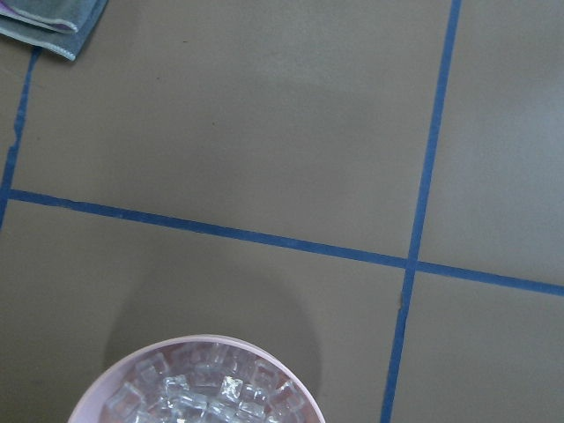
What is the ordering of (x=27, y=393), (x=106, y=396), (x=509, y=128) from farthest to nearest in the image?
(x=509, y=128) > (x=27, y=393) > (x=106, y=396)

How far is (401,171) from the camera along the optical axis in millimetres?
411

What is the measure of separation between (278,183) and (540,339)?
307mm

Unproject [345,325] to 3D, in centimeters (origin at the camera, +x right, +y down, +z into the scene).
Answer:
(6.2, 11.4, 40.1)

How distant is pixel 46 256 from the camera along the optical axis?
392mm

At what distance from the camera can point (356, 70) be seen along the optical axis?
1.358ft

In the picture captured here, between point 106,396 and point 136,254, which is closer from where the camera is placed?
point 106,396

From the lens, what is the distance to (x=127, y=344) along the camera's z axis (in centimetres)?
39.0

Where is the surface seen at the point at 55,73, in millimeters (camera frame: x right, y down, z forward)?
(-225, -135, 401)

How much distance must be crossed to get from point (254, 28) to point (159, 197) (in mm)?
195

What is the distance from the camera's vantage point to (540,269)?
413 mm

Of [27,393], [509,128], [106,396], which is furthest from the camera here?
[509,128]

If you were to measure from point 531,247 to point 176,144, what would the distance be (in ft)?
1.222

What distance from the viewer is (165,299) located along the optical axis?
39.4 centimetres

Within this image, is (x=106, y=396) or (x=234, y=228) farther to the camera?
(x=234, y=228)

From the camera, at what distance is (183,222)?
0.399 metres

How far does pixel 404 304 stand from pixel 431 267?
0.152ft

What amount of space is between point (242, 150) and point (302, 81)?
0.092m

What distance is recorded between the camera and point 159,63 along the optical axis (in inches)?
15.97

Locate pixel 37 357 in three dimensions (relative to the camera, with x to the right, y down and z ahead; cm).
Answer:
(-23.4, 14.0, 38.6)

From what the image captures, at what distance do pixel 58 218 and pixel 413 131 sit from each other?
1.185ft

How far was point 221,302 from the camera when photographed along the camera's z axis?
397 mm

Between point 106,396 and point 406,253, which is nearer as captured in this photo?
point 106,396
